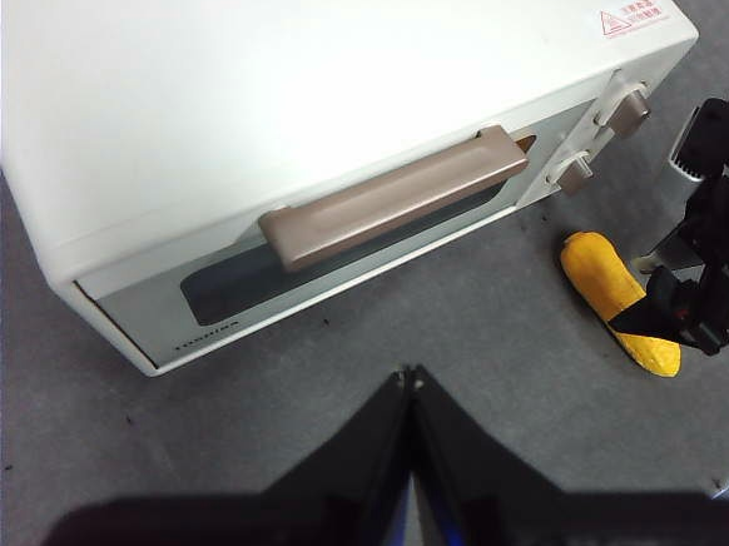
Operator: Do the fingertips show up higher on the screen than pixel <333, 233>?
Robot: No
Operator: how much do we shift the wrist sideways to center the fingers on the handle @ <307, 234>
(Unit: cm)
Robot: Left: 4.7 cm
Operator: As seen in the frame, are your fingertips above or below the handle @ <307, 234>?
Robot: Below
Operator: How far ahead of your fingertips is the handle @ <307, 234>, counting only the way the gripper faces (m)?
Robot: 0.136 m
